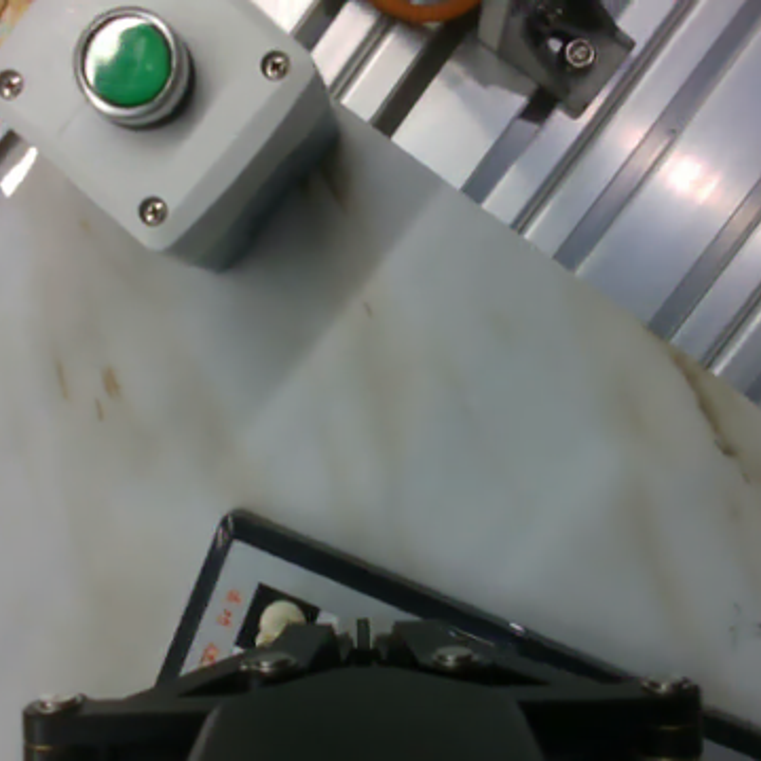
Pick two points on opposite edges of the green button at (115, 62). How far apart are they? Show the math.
Actual span ≈ 2.2 cm
Edges: (85, 62), (170, 62)
Span in pixels = 170 - 85 = 85 px
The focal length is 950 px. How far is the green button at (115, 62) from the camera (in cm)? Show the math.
Depth = focal length * actual span / span in pixels = 950 * 2.2 / 85 = 24.6 cm
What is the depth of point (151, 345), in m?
0.34
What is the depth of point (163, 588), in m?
0.34
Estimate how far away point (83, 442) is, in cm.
33.7
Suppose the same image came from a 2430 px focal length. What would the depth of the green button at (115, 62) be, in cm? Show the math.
Depth = focal length * actual span / span in pixels = 2430 * 2.2 / 85 = 62.9 cm
